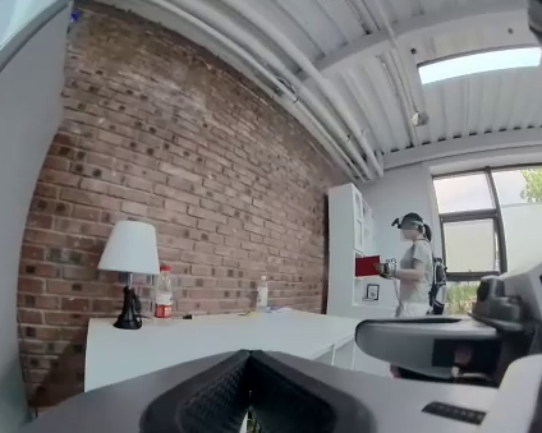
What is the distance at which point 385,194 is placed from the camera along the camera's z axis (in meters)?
2.757

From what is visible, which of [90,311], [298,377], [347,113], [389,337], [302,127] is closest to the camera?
[298,377]

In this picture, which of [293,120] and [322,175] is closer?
[293,120]

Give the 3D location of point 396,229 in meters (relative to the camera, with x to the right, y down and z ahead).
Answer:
(1.731, 0.117, 2.484)

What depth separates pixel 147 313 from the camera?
629 millimetres

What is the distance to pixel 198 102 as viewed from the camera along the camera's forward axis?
1.071 m

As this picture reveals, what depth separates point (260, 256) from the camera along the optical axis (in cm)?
121.3

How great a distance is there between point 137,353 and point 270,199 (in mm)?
1204

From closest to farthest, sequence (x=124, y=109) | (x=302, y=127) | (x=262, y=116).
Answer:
1. (x=124, y=109)
2. (x=262, y=116)
3. (x=302, y=127)

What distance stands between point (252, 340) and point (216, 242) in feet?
1.874

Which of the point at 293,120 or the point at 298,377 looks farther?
the point at 293,120

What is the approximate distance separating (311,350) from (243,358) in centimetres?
53.2

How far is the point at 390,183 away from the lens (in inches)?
109.17

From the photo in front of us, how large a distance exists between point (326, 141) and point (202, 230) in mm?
1945

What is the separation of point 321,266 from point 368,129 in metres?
1.980

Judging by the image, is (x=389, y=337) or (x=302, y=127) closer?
(x=389, y=337)

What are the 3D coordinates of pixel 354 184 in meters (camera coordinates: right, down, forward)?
(1.324, -0.530, 3.051)

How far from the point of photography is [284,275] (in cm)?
136.7

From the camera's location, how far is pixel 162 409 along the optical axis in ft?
0.112

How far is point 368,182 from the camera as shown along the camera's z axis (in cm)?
296.9

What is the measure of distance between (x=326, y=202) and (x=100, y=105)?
2.031 m

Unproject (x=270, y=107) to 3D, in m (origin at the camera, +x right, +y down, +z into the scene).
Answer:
(0.014, -0.957, 1.650)

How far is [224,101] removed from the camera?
4.049 feet
